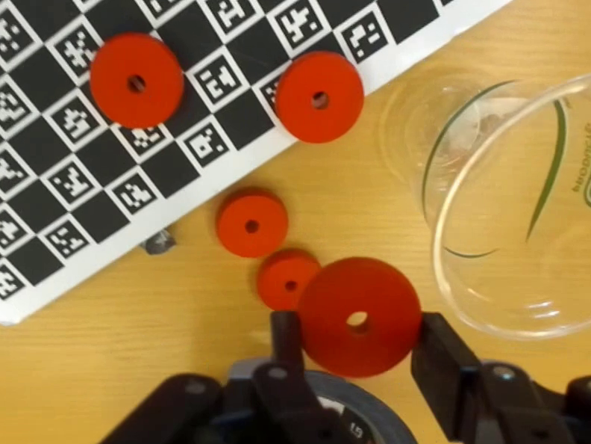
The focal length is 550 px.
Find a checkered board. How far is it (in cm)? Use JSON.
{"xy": [72, 184], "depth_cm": 24.6}
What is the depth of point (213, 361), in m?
0.330
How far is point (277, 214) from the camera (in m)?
0.274
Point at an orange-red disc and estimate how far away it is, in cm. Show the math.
Location: (357, 286)
Endpoints: (350, 258), (370, 375)
Size in pixels = √((370 - 350)² + (375 - 258)²) = 119 px
Real size ≈ 3.6 cm
Distance from the camera = focal length · real size / size in pixels = 550 · 3.6 / 119 = 16.6 cm
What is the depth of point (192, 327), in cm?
31.6
